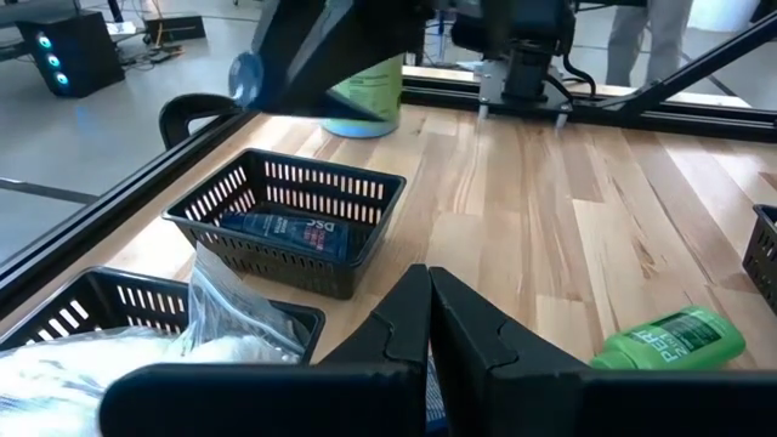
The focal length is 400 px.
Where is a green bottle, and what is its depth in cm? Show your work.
Position in the image: (692, 340)
Endpoints: (608, 338), (743, 338)
Span in the image = 743 − 608 = 135 px
Actual span ≈ 8.4 cm
Distance from the camera = focal length × actual span ÷ span in the image = 400 × 8.4 ÷ 135 = 24.9 cm
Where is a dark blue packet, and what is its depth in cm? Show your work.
Position in the image: (306, 234)
Endpoints: (221, 220), (347, 243)
Span in the image = √((347 − 221)² + (243 − 220)²) = 128 px
Actual span ≈ 10.5 cm
Distance from the camera = focal length × actual span ÷ span in the image = 400 × 10.5 ÷ 128 = 32.8 cm
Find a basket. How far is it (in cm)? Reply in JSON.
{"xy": [271, 182], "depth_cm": 35.9}
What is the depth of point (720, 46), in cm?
47.5
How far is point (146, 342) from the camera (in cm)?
19.7
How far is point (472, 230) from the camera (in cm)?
35.9
